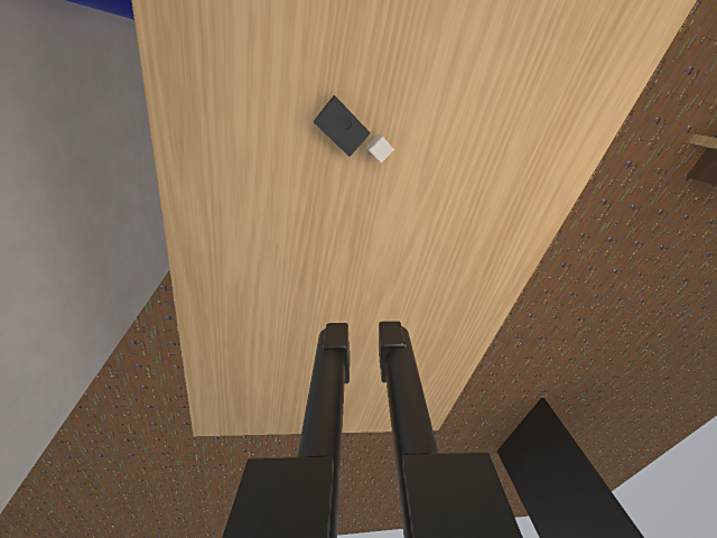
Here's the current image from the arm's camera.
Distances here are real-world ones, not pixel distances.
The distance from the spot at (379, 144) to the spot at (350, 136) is 1.5 inches.
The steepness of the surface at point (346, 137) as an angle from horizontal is 0 degrees.
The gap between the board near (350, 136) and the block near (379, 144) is 0.4 inches.
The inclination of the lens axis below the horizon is 56 degrees.
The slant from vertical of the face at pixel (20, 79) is 0 degrees.
